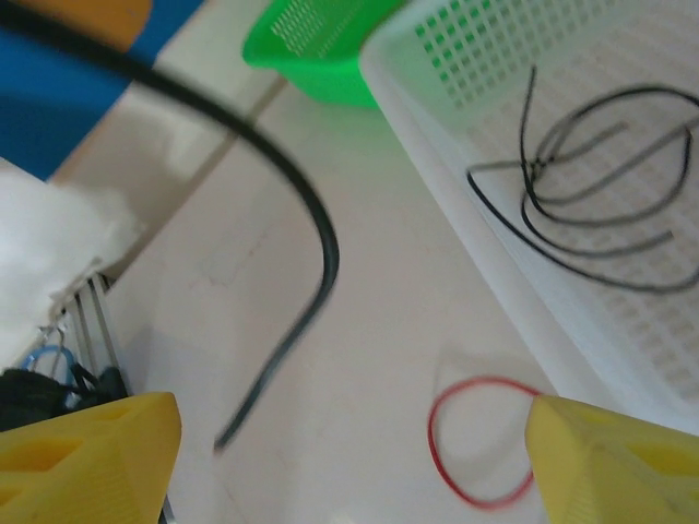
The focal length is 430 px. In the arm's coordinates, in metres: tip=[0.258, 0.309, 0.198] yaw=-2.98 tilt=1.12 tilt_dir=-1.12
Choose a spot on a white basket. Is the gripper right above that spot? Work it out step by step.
White basket: at (445, 68)
Where the gripper would land: (524, 489)
Gap right in the image ≈ 0.009 m, after correcting for the viewing angle (in raw pixels, the point is left of the landing spot)
Gap up in the image ≈ 0.299 m
Image right, in the arm's axes = (cos(yaw), sin(yaw)) = (cos(-2.98), sin(-2.98)) = (-0.987, -0.161)
Image up, in the arm's axes = (-sin(yaw), cos(yaw)) = (0.161, -0.987)
Move = gap right × image right + gap up × image up = 0.009 × (-0.987, -0.161) + 0.299 × (0.161, -0.987) = (0.039, -0.297) m
Target = tip + move = (0.258, 0.309) + (0.039, -0.297) = (0.297, 0.012) m
Length of the move = √(0.039² + (-0.297)²) = 0.300 m
Lined up (within 0.02 m)? 0.300 ≥ 0.02, so no
